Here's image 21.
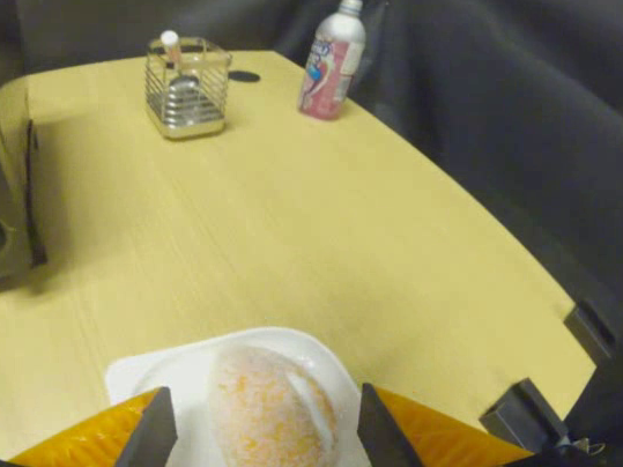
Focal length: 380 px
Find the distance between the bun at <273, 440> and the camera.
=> 14.6 centimetres
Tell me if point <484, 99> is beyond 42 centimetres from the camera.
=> yes
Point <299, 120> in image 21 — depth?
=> 50.3 centimetres
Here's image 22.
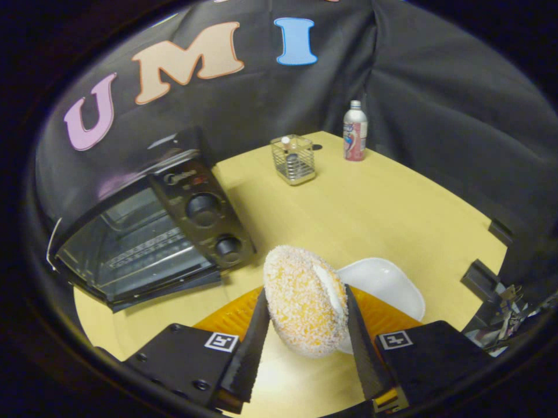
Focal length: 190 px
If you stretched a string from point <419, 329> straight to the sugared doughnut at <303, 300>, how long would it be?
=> 6.8 centimetres
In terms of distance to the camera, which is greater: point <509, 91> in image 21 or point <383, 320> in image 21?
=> point <509, 91> in image 21
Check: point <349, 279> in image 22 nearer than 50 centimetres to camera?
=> yes
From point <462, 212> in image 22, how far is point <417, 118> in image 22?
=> 50.9 centimetres
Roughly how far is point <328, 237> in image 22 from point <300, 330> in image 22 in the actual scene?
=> 23.0 centimetres
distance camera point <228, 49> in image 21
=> 65.8 centimetres
